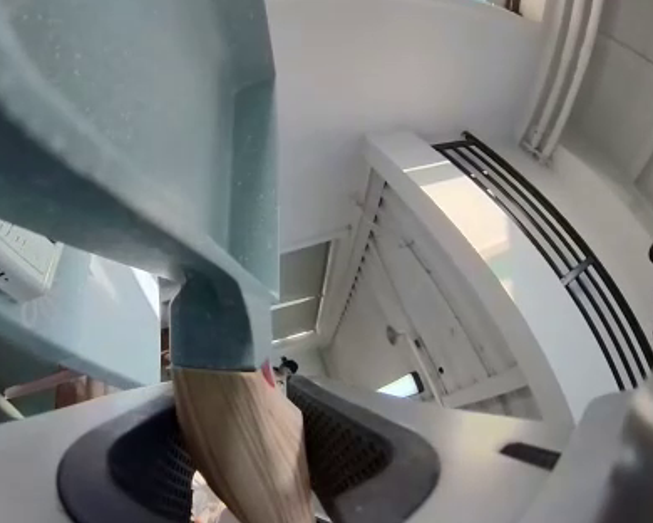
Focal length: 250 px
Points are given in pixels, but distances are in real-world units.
The distance from the spot at pixel [387, 94] to the spot at pixel [377, 62] is 31 centimeters.
The distance from the camera to the spot at pixel [397, 195] is 238 centimeters.
Of the spot at pixel [387, 94] and the spot at pixel [377, 62], the more remote from the camera is the spot at pixel [387, 94].
The Euclidean distance from the spot at pixel [354, 248] to the spot at pixel [345, 359] measures 208 centimeters.
Judging by eye, the spot at pixel [394, 171] is 186 centimeters from the camera.
Between the spot at pixel [377, 46] and the spot at pixel [345, 359], the one lying at greater depth is the spot at pixel [345, 359].
